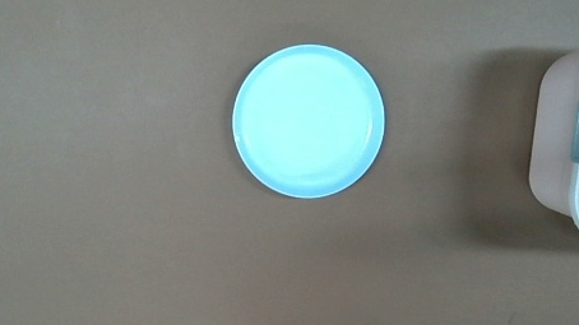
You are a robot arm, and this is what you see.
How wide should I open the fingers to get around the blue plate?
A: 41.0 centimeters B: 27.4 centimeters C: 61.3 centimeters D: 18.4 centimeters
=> D: 18.4 centimeters
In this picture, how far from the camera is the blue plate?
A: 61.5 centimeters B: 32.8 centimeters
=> A: 61.5 centimeters
